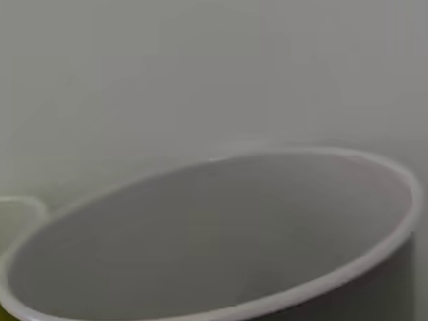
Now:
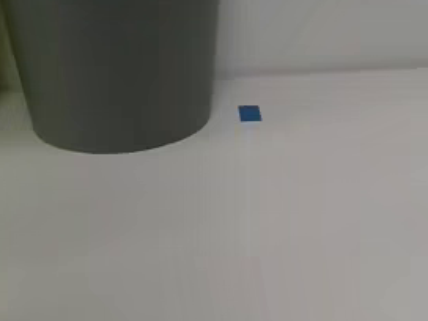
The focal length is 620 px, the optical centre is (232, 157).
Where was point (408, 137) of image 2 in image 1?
out of view
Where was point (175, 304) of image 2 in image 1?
out of view
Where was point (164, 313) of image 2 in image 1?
out of view
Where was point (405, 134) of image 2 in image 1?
out of view
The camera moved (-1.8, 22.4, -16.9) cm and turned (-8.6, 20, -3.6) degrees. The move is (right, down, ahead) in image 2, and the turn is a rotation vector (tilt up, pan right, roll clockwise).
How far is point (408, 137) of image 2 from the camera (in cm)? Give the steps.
Match in image 1: out of view, so can't triangulate
Estimated depth ≈ 50.3 cm
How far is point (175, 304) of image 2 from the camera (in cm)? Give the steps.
Match in image 1: out of view, so can't triangulate
Estimated depth ≈ 32.0 cm
